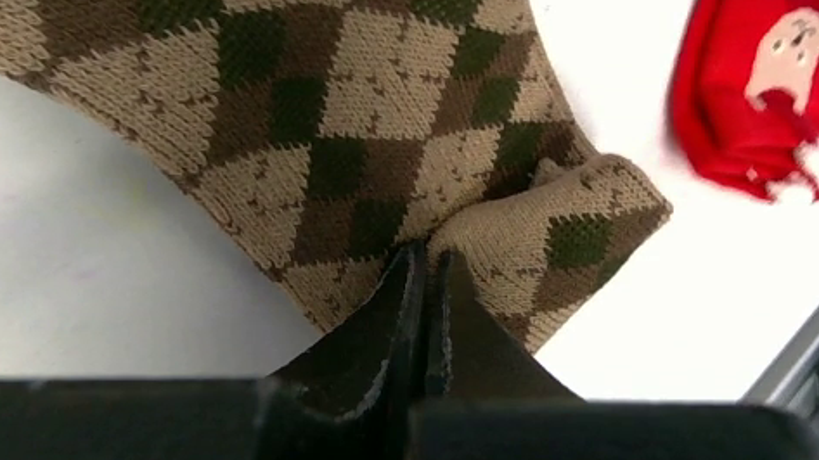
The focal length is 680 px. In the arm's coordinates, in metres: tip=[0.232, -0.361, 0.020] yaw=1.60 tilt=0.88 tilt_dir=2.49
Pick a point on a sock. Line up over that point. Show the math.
Sock: at (310, 23)
Where the gripper would land: (408, 248)
Gap right in the image ≈ -0.029 m
Gap up in the image ≈ 0.052 m
Image right, in the arm's axes = (cos(yaw), sin(yaw)) = (cos(1.60), sin(1.60)) = (-0.029, 1.000)
Image up, in the arm's axes = (-sin(yaw), cos(yaw)) = (-1.000, -0.029)
Move = gap right × image right + gap up × image up = -0.029 × (-0.029, 1.000) + 0.052 × (-1.000, -0.029) = (-0.051, -0.031) m
New position = tip + move = (0.232, -0.361) + (-0.051, -0.031) = (0.181, -0.392) m
Distance to move = √((-0.051)² + (-0.031)²) = 0.060 m
Lined up before the move (within 0.02 m)? 0.060 ≥ 0.02, so no
